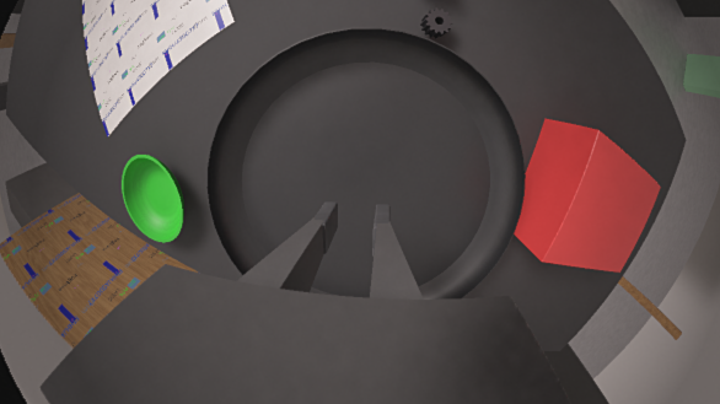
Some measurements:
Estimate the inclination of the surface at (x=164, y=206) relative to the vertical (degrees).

Roughly 89 deg

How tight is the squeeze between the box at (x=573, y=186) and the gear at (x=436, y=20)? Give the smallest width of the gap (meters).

Roughly 0.13 metres

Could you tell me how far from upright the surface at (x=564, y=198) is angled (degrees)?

Roughly 0 deg

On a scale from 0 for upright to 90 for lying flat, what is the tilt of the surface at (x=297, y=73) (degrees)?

Roughly 58 deg

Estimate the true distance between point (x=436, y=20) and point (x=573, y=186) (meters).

Roughly 0.17 metres

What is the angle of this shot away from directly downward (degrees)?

Roughly 22 deg

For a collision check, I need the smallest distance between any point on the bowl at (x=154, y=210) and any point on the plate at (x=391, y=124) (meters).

Roughly 0.04 metres

